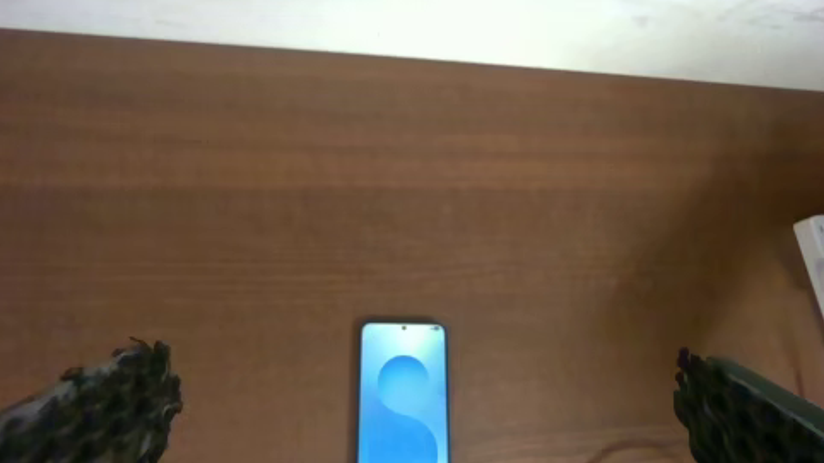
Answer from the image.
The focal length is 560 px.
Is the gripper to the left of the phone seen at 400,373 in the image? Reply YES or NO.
NO

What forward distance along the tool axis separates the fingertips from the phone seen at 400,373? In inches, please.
About 10.8 inches

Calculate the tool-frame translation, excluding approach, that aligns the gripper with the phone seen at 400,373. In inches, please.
Left 1.2 inches, down 10.7 inches

